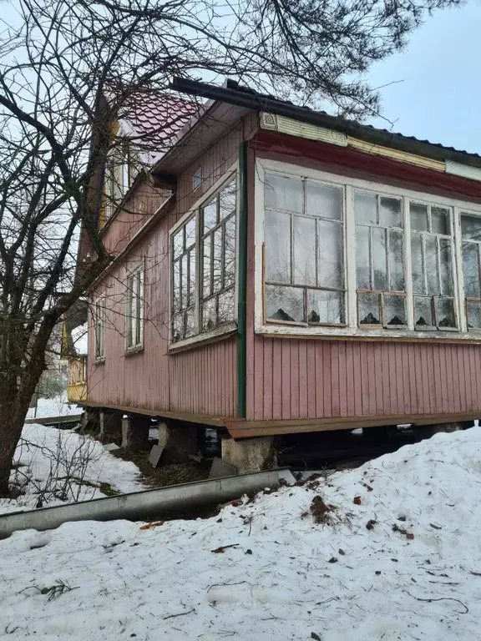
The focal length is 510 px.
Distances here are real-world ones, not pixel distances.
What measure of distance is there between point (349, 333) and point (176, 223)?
3222mm

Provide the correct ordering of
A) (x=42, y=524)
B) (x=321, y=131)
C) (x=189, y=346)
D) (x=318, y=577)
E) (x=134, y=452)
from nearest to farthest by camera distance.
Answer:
(x=318, y=577) < (x=42, y=524) < (x=321, y=131) < (x=189, y=346) < (x=134, y=452)

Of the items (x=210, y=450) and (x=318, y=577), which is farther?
(x=210, y=450)

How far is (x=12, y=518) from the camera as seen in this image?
12.5ft

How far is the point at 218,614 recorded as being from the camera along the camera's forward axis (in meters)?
2.47

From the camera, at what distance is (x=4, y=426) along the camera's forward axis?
532 centimetres

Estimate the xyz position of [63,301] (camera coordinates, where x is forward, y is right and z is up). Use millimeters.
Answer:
(5262, -1825, 194)

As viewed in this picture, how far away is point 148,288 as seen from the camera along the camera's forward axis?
29.0 feet

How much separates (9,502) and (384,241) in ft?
16.1

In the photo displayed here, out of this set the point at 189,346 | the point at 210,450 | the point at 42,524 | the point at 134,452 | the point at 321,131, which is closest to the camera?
the point at 42,524

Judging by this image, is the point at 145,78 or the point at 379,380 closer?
the point at 145,78

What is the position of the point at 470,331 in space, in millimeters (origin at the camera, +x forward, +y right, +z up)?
(6441, 2910, -143)

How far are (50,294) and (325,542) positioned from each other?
3.83 meters

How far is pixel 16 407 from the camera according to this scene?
535 cm

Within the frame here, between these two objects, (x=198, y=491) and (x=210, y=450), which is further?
(x=210, y=450)

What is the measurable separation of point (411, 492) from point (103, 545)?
2.24m

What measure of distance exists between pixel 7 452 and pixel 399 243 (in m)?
4.98

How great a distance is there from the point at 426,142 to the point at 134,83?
3.20 meters

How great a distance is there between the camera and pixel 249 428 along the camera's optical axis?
188 inches

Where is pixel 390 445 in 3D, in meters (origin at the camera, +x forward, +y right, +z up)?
(6.30, 1.85, -1.54)

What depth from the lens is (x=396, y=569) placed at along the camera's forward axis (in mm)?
2912

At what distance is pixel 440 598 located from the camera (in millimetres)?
2584

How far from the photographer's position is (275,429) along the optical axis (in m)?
4.90
